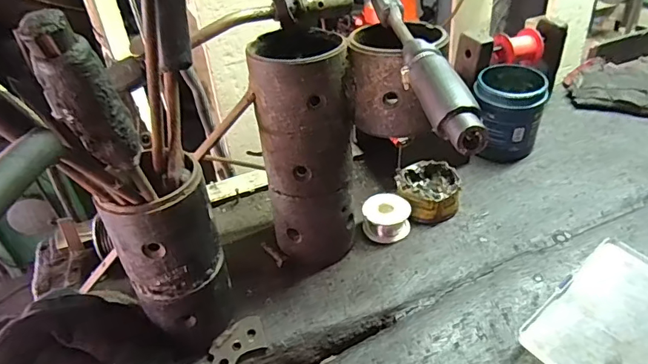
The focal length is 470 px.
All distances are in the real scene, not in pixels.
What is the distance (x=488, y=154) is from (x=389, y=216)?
20.9 cm

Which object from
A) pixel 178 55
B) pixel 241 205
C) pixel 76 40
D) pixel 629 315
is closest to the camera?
pixel 76 40

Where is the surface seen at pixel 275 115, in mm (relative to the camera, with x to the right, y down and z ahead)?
(-42, -58, 410)

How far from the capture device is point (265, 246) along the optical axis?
529 millimetres

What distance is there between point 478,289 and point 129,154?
0.357m

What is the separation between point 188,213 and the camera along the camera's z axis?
0.355 m

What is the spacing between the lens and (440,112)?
28.3 cm

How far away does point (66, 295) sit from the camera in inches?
17.05

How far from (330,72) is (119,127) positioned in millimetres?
189

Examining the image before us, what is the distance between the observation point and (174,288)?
0.377 m

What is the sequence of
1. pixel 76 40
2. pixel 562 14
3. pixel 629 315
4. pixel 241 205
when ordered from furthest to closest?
pixel 562 14
pixel 241 205
pixel 629 315
pixel 76 40

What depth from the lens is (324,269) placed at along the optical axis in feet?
1.669

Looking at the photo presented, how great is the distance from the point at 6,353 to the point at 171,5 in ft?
1.004

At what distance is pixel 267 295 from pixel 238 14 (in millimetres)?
277

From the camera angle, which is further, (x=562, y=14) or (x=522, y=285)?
(x=562, y=14)

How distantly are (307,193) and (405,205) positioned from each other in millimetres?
137

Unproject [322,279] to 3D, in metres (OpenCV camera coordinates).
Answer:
(-0.002, 0.103, 0.498)

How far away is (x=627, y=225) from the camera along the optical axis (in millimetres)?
531

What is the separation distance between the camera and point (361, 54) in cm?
39.5

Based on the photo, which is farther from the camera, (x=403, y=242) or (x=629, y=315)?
(x=403, y=242)

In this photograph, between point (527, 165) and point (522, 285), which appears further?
point (527, 165)

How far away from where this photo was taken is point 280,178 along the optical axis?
454 millimetres

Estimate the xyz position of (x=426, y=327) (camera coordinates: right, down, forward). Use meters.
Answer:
(0.096, 0.137, 0.442)
